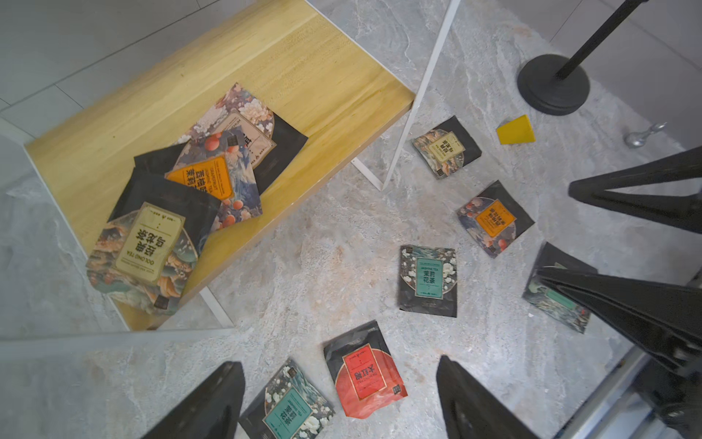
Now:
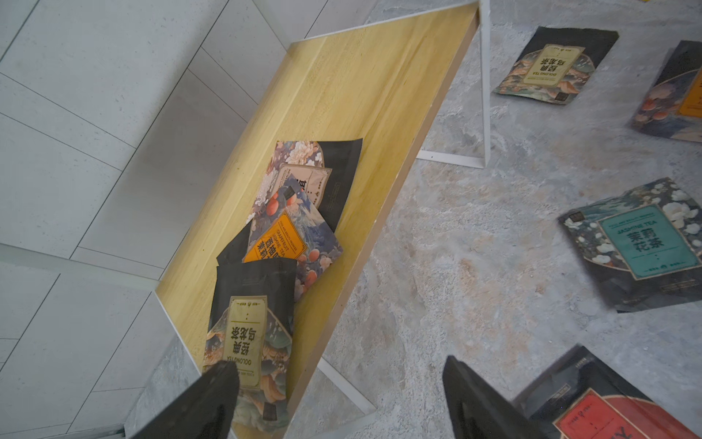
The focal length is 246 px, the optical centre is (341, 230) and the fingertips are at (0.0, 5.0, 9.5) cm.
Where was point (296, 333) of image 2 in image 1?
[202, 256]
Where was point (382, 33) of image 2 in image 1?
[357, 58]
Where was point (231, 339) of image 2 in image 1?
[136, 238]
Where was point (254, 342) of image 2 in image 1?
[161, 249]
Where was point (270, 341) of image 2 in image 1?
[177, 253]
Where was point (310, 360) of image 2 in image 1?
[208, 277]
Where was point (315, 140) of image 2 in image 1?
[271, 109]
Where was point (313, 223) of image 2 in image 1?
[245, 179]
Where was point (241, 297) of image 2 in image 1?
[156, 207]
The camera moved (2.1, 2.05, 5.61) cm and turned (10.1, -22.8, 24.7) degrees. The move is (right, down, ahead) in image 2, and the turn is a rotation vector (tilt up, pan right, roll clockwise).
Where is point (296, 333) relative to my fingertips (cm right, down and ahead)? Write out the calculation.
Match in image 1: (202, 256)
Lens distortion: small
Corrected for the turn = (202, 256) rotated by (-10.1, 22.8, -24.7) degrees = (336, 327)
Shift in x = 336 - 296 = 40 px
Pixels from centre = 336 - 341 = -5 px
Depth = (focal length * move right - pixels from centre * move ahead) / shift = (246 * 2.1 - (-5) * 5.61) / 40 = (516.6 - (-28.05)) / 40 = 544.65 / 40 = 13.6 cm
Right of the camera: about -2.5 cm
Down from the camera: about 5.3 cm
From the fingertips = (right, down, depth) - fingertips = (-2.5, 5.3, 13.6) - (0.0, 5.0, 9.5) = (-2.5, 0.3, 4.1) cm
Would closing now pinch that exact spot? no
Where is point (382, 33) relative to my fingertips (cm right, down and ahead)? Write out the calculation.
Match in image 1: (357, 58)
Lens distortion: small
Corrected for the turn = (357, 58) rotated by (-10.1, 22.8, -24.7) degrees = (389, 97)
Shift in y = 97 - 33 = 64 px
Pixels from centre = 97 - 230 = -133 px
Depth = (focal length * move down - pixels from centre * move ahead) / shift = (246 * 2.05 - (-133) * 5.61) / 64 = (504.3 - (-746.13)) / 64 = 1250.43 / 64 = 19.5 cm
Right of the camera: about 3.3 cm
Down from the camera: about -14.7 cm
From the fingertips = (right, down, depth) - fingertips = (3.3, -14.7, 19.5) - (0.0, 5.0, 9.5) = (3.3, -19.7, 10.0) cm
Would closing now pinch that exact spot? no
